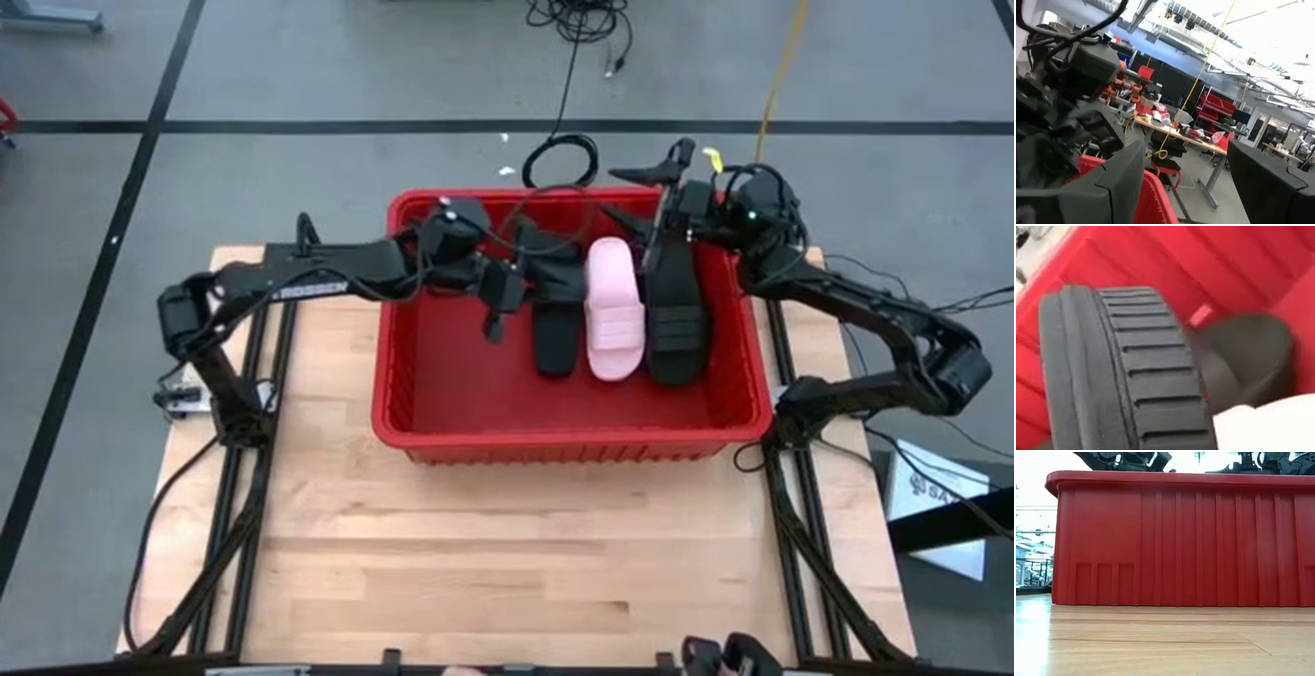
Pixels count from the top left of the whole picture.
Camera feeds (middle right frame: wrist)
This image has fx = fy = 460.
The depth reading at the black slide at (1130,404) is 0.076 m.
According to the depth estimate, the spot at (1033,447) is 0.403 m from the camera.
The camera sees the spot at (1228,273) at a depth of 0.416 m.
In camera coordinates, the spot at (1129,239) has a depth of 0.365 m.
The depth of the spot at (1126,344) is 0.084 m.
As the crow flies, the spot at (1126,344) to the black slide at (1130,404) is 0.013 m.
